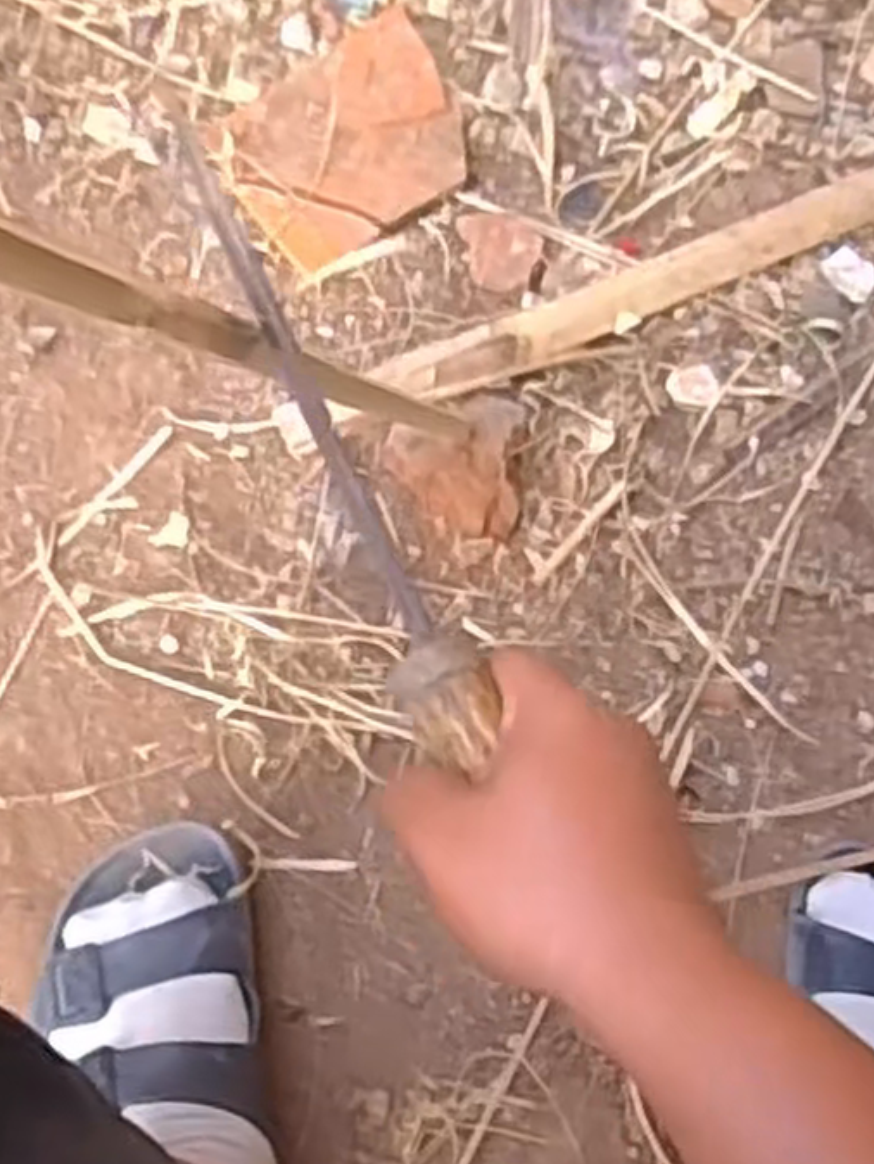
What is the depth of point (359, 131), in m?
0.80
